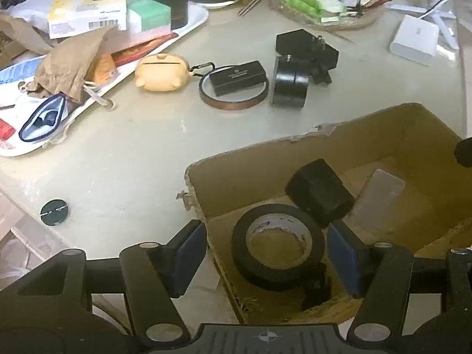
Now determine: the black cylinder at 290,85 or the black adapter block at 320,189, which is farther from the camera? black cylinder
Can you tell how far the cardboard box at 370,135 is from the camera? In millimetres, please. 325
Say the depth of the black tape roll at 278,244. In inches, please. 11.2
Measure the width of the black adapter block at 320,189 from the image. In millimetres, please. 56
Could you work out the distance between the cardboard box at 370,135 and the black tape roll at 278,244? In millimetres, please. 134
